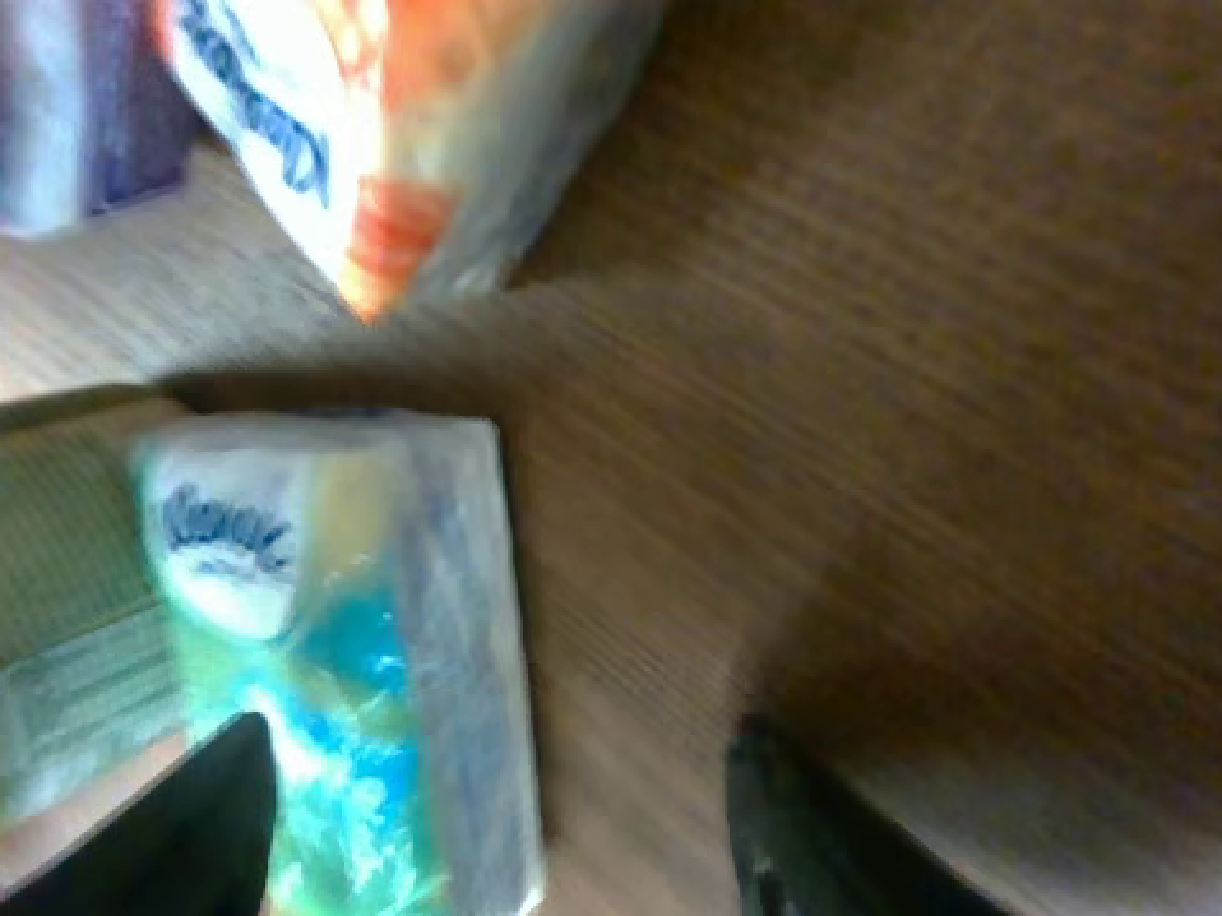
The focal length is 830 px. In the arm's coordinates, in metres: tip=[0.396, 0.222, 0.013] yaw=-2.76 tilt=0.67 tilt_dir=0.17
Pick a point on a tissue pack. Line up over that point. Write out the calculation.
Tissue pack: pixel (363, 636)
Where the gripper would land: (592, 677)
Gap right in the picture ≈ -0.017 m
Gap up in the picture ≈ 0.011 m
Picture right, in the arm's axes = (cos(yaw), sin(yaw)) = (cos(-2.76), sin(-2.76)) = (-0.928, -0.372)
Picture up, in the arm's axes = (-sin(yaw), cos(yaw)) = (0.372, -0.928)
Move = gap right × picture right + gap up × picture up = -0.017 × (-0.928, -0.372) + 0.011 × (0.372, -0.928) = (0.020, -0.004) m
Goal = tip + move = (0.396, 0.222) + (0.020, -0.004) = (0.416, 0.218) m
Length of the move = √(0.020² + (-0.004)²) = 0.02040 m
Lined up before the move (within 0.02 m)? 0.02040 ≥ 0.02, so no
